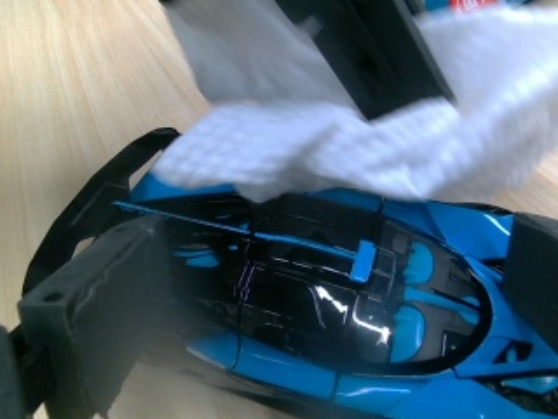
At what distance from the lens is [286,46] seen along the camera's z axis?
0.101 metres

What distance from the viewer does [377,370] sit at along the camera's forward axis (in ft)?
0.277

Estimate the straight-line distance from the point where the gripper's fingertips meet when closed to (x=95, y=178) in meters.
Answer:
0.077

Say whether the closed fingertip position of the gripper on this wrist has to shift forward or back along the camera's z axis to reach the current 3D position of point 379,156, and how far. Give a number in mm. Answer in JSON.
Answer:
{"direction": "back", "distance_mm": 24}

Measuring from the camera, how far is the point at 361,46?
0.094 meters

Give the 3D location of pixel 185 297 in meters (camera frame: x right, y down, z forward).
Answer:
(-0.023, 0.022, 0.096)

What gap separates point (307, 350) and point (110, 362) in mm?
42

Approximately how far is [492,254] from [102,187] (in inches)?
4.57

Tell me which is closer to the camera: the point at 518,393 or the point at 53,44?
the point at 518,393

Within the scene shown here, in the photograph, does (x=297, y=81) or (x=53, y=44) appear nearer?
(x=297, y=81)

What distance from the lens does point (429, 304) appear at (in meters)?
0.091

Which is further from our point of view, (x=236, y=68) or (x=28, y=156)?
(x=28, y=156)

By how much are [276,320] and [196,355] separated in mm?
22

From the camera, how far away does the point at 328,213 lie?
10.2cm

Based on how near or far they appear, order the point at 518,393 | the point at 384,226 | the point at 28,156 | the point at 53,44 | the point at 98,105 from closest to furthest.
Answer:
the point at 518,393 → the point at 384,226 → the point at 28,156 → the point at 98,105 → the point at 53,44

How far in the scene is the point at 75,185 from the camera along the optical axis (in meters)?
0.171

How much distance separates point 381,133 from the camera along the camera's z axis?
0.089 meters

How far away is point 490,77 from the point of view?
0.090 m

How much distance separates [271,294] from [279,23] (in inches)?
2.71

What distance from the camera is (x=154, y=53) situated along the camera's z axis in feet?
0.783

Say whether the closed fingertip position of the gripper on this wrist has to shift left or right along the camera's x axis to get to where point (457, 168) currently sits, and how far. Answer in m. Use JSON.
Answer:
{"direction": "right", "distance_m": 0.026}

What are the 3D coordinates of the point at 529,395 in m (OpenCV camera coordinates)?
(0.056, 0.041, 0.080)

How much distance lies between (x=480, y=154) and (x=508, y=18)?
3.8cm

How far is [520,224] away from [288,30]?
0.240 ft

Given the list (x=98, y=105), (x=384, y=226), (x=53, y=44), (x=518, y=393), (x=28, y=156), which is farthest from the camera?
(x=53, y=44)

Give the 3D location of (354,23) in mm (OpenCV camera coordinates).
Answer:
(19, -45, 91)

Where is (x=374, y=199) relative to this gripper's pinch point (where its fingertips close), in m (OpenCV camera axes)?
(0.013, -0.011, 0.001)
